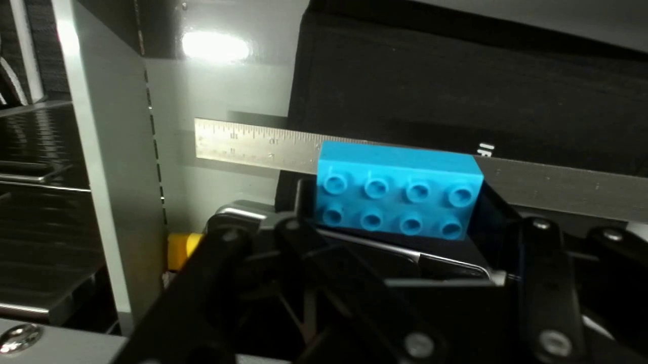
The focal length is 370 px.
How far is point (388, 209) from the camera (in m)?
0.151
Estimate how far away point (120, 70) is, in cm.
21.9
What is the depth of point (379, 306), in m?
0.076
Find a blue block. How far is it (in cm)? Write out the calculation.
Pixel: (398, 190)
Edge pixels: (316, 181), (476, 199)
Apparent span = sqrt((476 - 316)^2 + (199 - 181)^2) = 161 px
Physical span ≈ 6.3 cm
Distance from the camera = focal length * physical span / apparent span = 370 * 6.3 / 161 = 14.5 cm
